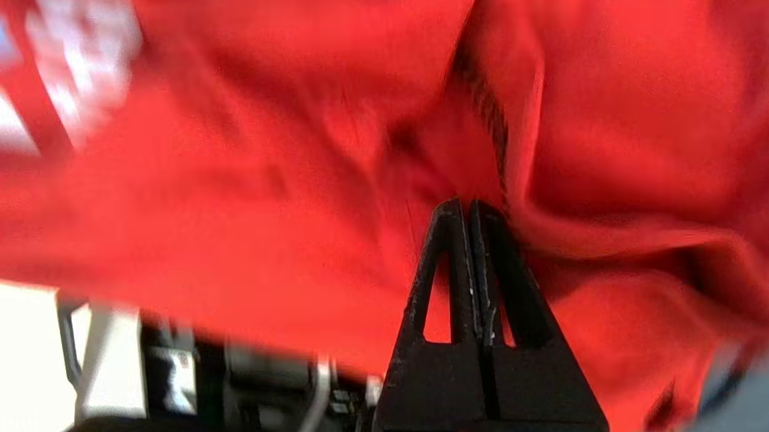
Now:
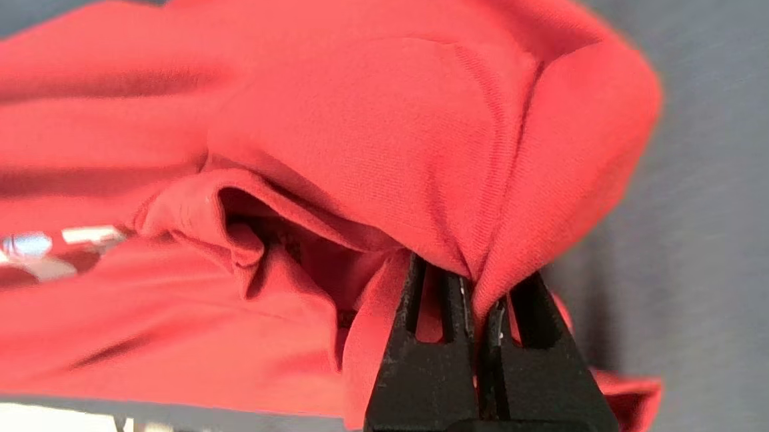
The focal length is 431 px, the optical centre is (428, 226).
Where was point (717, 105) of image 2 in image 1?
out of view
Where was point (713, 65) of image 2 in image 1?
out of view
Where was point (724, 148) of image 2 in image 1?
out of view
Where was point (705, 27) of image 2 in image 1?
out of view
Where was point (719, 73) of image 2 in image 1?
out of view
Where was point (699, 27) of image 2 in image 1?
out of view
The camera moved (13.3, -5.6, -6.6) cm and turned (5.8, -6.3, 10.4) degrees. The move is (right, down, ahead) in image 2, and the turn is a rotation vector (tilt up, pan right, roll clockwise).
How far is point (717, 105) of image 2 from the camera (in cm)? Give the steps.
In image 1: out of view, so can't triangulate
Estimated depth ≈ 15.4 cm
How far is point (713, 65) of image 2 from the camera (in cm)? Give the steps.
In image 1: out of view, so can't triangulate
Estimated depth ≈ 15.1 cm
